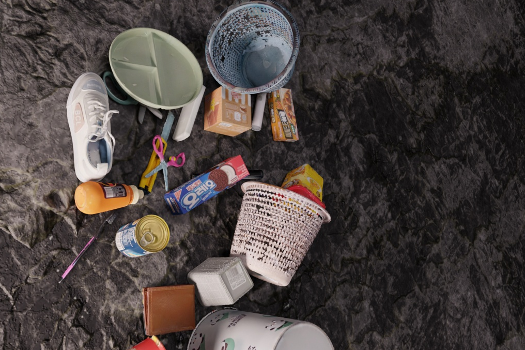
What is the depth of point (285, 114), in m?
1.331
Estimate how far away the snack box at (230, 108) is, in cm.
119.8
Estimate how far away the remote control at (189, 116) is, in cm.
114.4
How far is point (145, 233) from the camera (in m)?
0.941
